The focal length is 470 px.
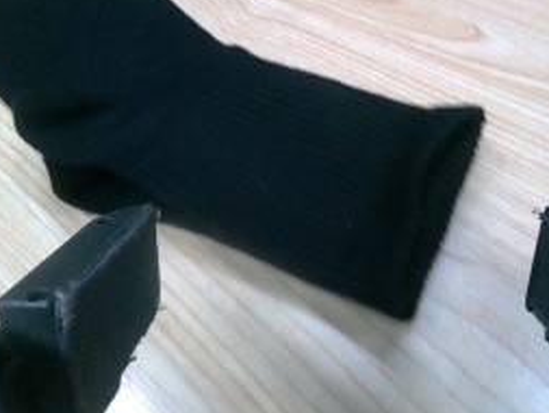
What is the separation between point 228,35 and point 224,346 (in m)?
0.14

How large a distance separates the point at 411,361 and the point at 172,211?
87 mm

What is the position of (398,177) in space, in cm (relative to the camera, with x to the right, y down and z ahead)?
(4.0, -0.9, 15.0)

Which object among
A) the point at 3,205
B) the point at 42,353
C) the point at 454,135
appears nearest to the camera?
the point at 42,353

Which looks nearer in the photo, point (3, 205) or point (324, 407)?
point (324, 407)

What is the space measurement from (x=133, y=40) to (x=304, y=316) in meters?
0.13

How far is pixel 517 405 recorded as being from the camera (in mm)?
121

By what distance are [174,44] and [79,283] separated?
0.15 meters

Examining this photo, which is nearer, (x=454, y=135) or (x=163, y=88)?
(x=454, y=135)

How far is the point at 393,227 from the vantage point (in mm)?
143

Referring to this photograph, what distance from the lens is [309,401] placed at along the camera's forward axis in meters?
0.13

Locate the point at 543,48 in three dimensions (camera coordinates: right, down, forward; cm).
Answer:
(10.9, -6.4, 18.6)

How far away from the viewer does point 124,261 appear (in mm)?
83

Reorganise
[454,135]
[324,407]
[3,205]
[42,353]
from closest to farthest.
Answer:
1. [42,353]
2. [324,407]
3. [454,135]
4. [3,205]

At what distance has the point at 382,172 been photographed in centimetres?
15.2

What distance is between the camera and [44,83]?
18.9cm

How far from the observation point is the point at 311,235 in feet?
0.48

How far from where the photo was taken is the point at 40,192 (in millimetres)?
179

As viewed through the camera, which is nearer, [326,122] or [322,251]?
[322,251]

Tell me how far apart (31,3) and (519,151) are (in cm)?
21.3

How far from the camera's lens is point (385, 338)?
0.443ft

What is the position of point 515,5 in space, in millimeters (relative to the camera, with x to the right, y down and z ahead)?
(106, -88, 201)

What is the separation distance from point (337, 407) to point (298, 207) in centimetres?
6.0
